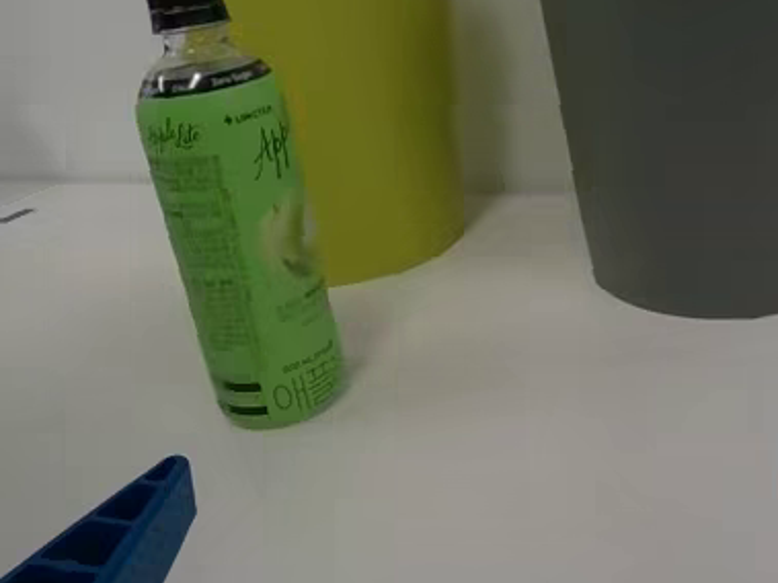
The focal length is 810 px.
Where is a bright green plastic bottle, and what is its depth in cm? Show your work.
Location: (232, 210)
Edge pixels: (162, 213), (302, 178)
Size in pixels = √((302 - 162)² + (213 - 178)²) = 144 px
Real size ≈ 6.1 cm
Depth = focal length · real size / size in pixels = 810 · 6.1 / 144 = 34.3 cm
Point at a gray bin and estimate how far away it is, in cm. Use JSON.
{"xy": [727, 68], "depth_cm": 37.1}
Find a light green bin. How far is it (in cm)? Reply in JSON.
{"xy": [345, 81], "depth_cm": 47.6}
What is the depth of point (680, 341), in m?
0.416
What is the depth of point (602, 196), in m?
0.442
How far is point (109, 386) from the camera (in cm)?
44.4
